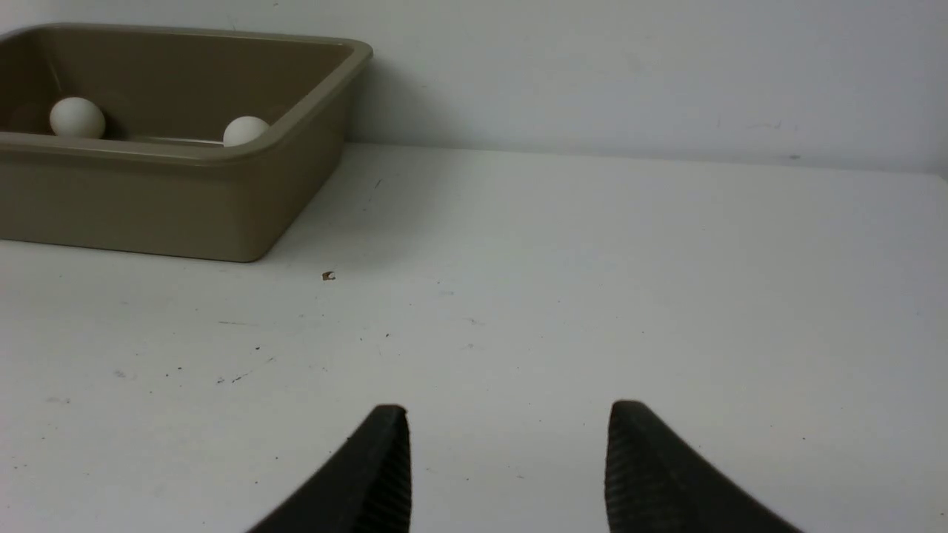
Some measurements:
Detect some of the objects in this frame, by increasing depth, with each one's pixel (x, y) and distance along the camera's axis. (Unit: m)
- white ball: [243, 129], 0.524 m
- white ball: [74, 117], 0.554 m
- brown plastic bin: [214, 143], 0.596 m

